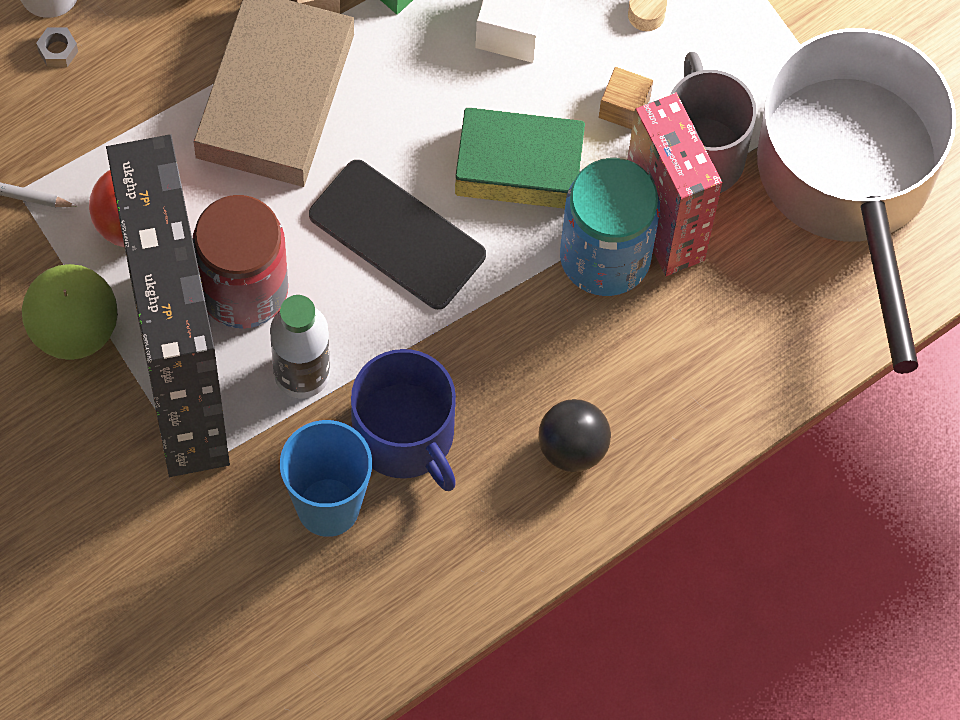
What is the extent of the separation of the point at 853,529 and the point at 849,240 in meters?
0.616

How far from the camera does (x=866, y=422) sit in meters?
3.629

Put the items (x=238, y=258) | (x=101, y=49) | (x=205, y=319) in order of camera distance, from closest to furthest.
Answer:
(x=205, y=319) → (x=238, y=258) → (x=101, y=49)

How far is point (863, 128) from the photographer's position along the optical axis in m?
3.083

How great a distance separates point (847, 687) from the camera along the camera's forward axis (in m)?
3.520

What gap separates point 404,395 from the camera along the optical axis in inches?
117.23

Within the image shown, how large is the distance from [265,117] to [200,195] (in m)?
0.092

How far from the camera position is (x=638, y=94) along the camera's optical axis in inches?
120.17

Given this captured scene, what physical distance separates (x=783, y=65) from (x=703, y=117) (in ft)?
0.361

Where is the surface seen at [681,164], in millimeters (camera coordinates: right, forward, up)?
(172, 2880, 167)

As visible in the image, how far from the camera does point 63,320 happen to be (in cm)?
292.1

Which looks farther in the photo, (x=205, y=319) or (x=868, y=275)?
(x=868, y=275)

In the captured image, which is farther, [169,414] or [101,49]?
[101,49]

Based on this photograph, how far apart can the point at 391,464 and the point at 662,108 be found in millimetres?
387

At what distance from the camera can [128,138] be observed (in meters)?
3.065

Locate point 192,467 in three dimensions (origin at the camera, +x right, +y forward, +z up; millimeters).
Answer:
(-251, 2936, -94)

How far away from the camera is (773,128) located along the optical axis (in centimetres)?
308.0

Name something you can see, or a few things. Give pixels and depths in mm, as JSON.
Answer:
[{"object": "mug", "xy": [406, 415], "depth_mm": 2971}, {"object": "ball", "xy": [574, 435], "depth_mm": 2907}]
